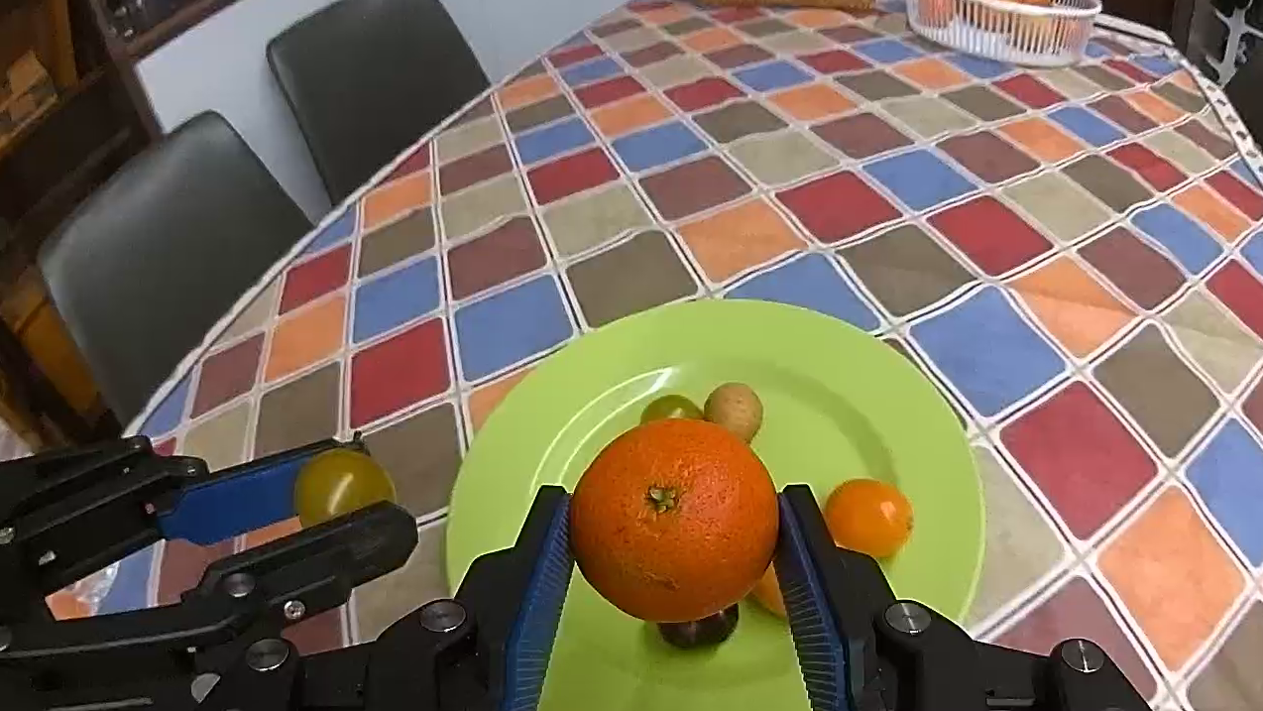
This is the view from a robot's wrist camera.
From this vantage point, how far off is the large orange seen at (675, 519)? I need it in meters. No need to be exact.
Depth: 0.10 m.
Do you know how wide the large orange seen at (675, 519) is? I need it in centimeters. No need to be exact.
Looks like 4 cm.
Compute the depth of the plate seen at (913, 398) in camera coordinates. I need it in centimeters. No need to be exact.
About 26 cm from the camera.
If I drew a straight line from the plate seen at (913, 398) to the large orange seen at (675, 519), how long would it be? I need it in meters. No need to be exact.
Straight line: 0.19 m.
